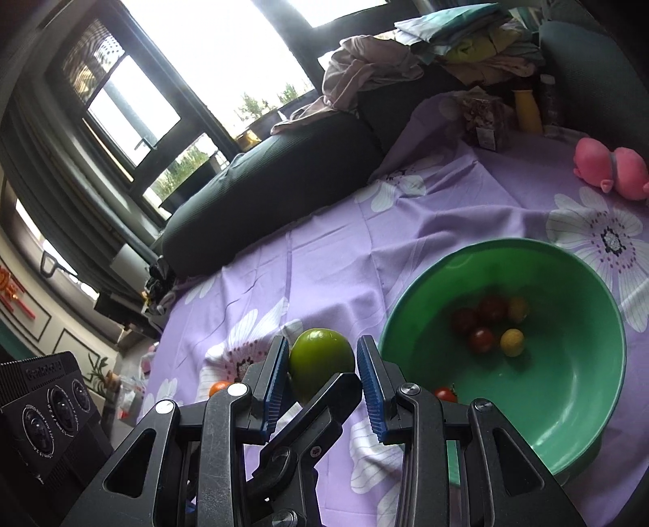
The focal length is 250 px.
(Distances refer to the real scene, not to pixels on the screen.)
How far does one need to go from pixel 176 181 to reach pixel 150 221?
292mm

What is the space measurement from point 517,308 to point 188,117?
139.7 cm

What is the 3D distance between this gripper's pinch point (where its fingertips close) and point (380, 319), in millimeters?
180

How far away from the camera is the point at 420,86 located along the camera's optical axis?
0.427 meters

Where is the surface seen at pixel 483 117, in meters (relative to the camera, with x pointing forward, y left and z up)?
(0.350, -0.322, 0.324)

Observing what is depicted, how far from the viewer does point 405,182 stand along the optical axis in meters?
0.447

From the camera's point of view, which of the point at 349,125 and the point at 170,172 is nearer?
the point at 349,125

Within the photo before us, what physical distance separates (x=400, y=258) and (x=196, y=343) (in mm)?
435

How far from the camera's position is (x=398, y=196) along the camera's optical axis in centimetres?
41.8

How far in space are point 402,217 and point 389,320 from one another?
0.249 metres

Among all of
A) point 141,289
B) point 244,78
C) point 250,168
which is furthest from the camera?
point 141,289

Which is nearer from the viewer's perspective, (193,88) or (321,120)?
(321,120)

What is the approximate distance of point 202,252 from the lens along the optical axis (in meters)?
0.701

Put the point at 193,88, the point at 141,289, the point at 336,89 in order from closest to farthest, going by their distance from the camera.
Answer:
the point at 336,89 < the point at 193,88 < the point at 141,289

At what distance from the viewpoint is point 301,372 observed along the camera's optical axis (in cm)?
10.6

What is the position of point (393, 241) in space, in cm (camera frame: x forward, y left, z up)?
(37.2, -10.8, 5.7)

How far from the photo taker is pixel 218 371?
0.369m

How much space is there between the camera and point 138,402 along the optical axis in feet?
2.279

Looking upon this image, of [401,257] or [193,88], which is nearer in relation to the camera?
[401,257]

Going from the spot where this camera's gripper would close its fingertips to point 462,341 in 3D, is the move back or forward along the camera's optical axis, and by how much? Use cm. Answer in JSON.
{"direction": "forward", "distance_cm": 8.9}

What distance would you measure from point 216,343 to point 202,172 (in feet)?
3.806

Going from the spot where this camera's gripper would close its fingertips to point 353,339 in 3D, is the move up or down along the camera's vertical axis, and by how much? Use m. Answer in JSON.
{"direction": "down", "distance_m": 0.030}

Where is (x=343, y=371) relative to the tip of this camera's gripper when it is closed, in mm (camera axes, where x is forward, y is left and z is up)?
(-22, -8, -5)

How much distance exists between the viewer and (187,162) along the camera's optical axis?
117.4cm

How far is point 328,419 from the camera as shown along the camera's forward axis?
0.081 meters

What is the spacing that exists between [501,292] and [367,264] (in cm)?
19.5

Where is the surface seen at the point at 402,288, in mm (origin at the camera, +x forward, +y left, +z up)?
(310, -102, -13)
